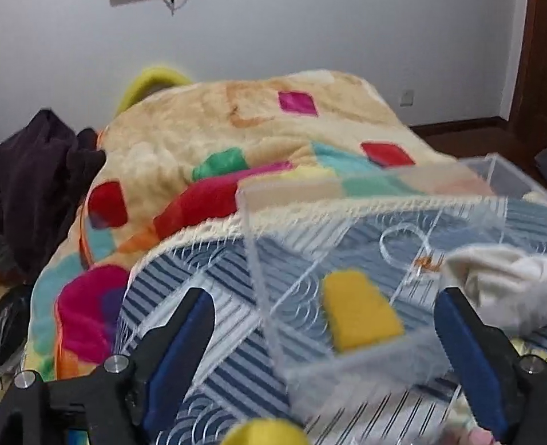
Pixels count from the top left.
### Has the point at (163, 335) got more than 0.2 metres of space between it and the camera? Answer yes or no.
No.

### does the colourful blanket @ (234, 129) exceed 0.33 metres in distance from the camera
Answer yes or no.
Yes.

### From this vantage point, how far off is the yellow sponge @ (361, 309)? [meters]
About 0.216 metres from the camera.

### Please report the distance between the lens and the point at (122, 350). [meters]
The depth is 0.245 metres.

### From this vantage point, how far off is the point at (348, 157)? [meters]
About 0.533 metres.

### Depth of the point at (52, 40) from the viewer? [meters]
Roughly 1.108 metres.

